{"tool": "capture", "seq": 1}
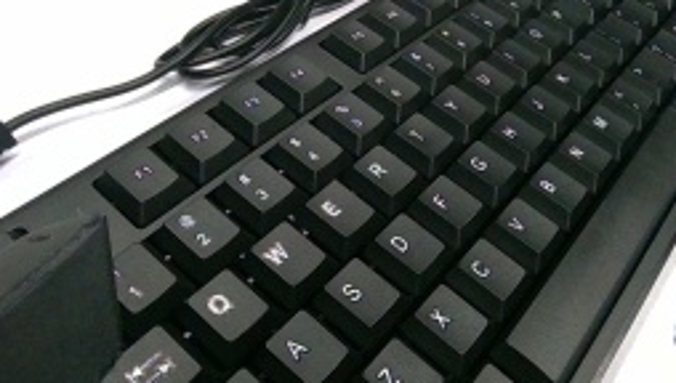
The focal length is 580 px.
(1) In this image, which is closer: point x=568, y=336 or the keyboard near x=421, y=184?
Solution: point x=568, y=336
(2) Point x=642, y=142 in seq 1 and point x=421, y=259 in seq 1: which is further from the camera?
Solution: point x=642, y=142 in seq 1
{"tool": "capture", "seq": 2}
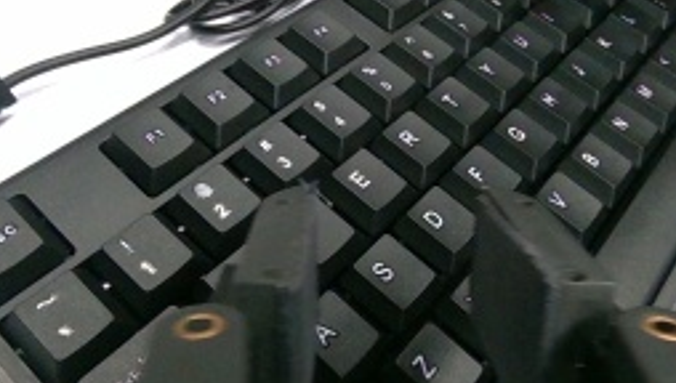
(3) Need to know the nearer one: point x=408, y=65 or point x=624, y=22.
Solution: point x=408, y=65
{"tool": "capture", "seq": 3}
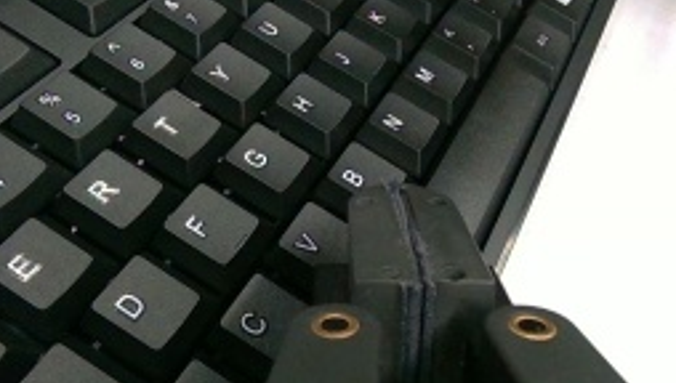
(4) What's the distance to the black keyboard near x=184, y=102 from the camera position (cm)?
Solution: 12.3 centimetres
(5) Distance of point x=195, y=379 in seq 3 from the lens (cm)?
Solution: 9.6 centimetres
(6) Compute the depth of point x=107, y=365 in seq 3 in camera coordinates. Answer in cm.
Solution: 9.4 centimetres
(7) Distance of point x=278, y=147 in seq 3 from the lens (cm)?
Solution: 12.3 centimetres
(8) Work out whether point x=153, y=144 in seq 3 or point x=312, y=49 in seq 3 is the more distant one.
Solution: point x=312, y=49 in seq 3
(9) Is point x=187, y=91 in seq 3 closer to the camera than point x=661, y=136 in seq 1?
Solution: yep
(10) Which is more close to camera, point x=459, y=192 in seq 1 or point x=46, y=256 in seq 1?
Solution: point x=46, y=256 in seq 1
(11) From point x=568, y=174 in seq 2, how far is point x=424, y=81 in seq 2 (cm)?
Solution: 4.6 centimetres
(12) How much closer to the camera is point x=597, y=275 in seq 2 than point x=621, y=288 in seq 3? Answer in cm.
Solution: 7.3 centimetres
